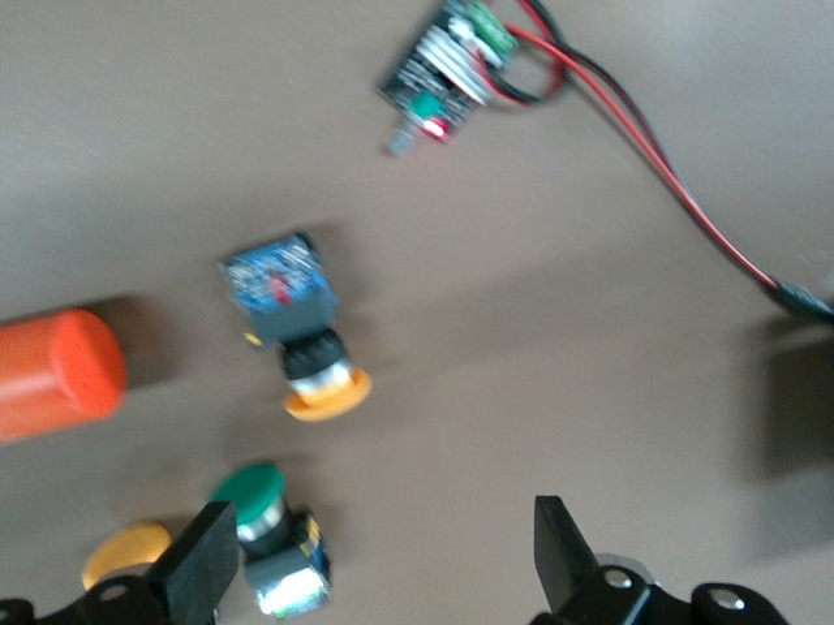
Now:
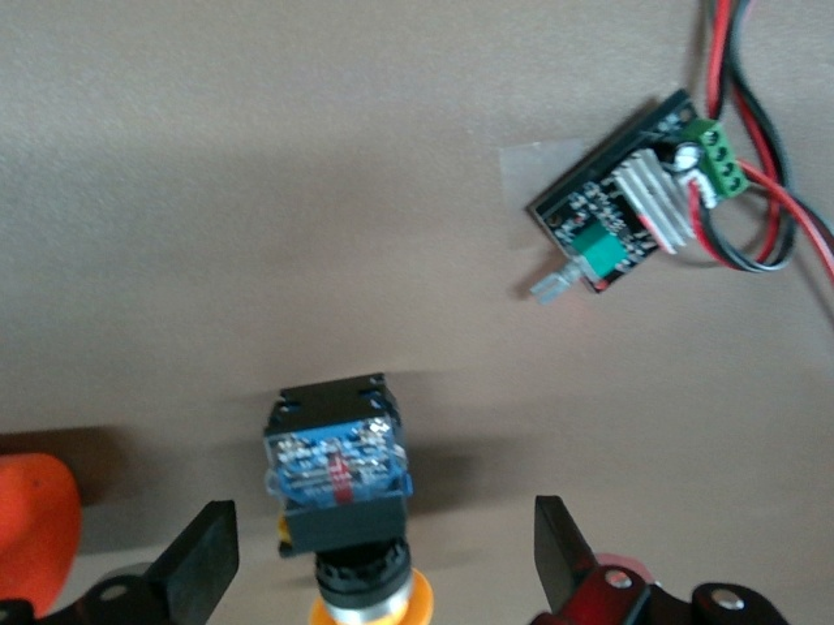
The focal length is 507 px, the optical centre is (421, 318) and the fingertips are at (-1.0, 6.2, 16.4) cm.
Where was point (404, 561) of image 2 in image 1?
[338, 348]
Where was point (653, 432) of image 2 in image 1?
[515, 246]
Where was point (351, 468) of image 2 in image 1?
[286, 280]
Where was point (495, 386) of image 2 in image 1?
[385, 224]
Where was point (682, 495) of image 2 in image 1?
[550, 292]
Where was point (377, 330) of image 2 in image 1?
[289, 193]
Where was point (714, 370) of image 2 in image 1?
[547, 190]
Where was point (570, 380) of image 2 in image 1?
[441, 214]
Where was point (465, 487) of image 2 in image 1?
[383, 305]
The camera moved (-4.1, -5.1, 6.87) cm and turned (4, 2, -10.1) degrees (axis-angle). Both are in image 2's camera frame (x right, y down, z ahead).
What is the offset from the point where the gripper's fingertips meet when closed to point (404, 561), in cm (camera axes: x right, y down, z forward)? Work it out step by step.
In image 1: (338, 348)
Lens distortion: small
With the camera's turn undone = (338, 348) rotated by (-4, -2, 10.1) degrees = (312, 367)
Parallax in y = 367 − 561 = -194 px
Pixels from centre = 367 − 318 = 49 px
Depth = (focal length × move down − pixels from centre × move ahead) ÷ parallax = (507 × (-5.1) − 49 × 6.87) ÷ (-194) = (-2585.7 − 336.63) ÷ (-194) = -2922.33 ÷ (-194) = 15.1 cm
Right of the camera = (x − centre x) × depth ÷ focal length = (404 − 421) × 15.1 ÷ 507 = -0.5 cm
Down from the camera = (y − centre y) × depth ÷ focal length = (561 − 318) × 15.1 ÷ 507 = 7.2 cm
Offset = (right, down, depth) − fingertips = (-0.5, 7.2, 15.1) − (-1.0, 6.2, 16.4) = (0.5, 1.0, -1.3) cm
If I closed now, would that point be between the fingertips? yes
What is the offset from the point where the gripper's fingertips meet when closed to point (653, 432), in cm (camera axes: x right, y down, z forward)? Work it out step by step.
In image 1: (515, 246)
Lens distortion: small
With the camera's turn undone = (515, 246) rotated by (-4, -2, 10.1) degrees = (504, 298)
Parallax in x = 504 − 653 = -149 px
Pixels from centre = 504 − 421 = 83 px
Depth = (focal length × move right − pixels from centre × move ahead) ÷ parallax = (507 × (-4.1) − 83 × 6.87) ÷ (-149) = (-2078.7 − 570.21) ÷ (-149) = -2648.91 ÷ (-149) = 17.8 cm
Right of the camera = (x − centre x) × depth ÷ focal length = (653 − 421) × 17.8 ÷ 507 = 8.1 cm
Down from the camera = (y − centre y) × depth ÷ focal length = (432 − 318) × 17.8 ÷ 507 = 4.0 cm
Offset = (right, down, depth) − fingertips = (8.1, 4.0, 17.8) − (-1.0, 6.2, 16.4) = (9.1, -2.2, 1.4) cm
If I closed now, would that point be between the fingertips? no
